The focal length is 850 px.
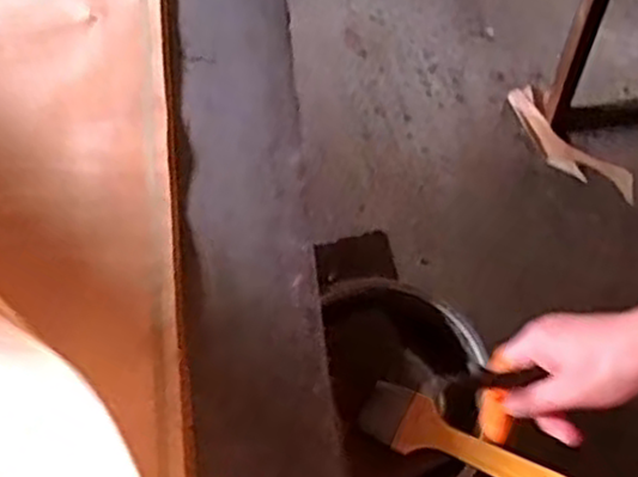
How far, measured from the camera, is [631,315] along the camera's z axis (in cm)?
49.4

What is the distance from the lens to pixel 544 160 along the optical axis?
5.038ft

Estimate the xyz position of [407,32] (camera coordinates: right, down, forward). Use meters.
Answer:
(0.179, -0.416, 1.711)

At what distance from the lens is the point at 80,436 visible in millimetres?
539

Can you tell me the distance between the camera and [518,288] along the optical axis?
153.8 cm

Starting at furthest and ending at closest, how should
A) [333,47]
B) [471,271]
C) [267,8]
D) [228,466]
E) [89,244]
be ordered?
[333,47]
[471,271]
[267,8]
[89,244]
[228,466]

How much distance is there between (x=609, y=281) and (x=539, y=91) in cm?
37.2

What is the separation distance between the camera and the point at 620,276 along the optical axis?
1.549 m

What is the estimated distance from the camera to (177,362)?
1.915ft

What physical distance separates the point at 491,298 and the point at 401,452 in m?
0.935

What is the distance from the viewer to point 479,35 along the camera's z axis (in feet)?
5.640

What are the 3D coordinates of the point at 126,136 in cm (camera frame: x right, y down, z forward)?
(-15.1, -8.0, 67.5)

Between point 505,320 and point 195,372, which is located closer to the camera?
point 195,372

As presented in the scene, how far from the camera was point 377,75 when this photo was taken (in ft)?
5.425

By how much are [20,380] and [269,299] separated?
6.99 inches

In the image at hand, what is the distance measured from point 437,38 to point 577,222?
474 mm

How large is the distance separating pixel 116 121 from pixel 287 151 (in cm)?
13.8

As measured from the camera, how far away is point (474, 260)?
1539 millimetres

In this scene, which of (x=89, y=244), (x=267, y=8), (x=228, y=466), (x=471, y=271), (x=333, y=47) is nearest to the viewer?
(x=228, y=466)

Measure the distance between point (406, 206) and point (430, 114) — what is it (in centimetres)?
19.9

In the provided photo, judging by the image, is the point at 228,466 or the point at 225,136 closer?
the point at 228,466

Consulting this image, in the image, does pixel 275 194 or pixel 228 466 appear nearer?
pixel 228 466

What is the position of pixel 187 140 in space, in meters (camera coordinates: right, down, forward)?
(-0.105, -0.079, 0.686)
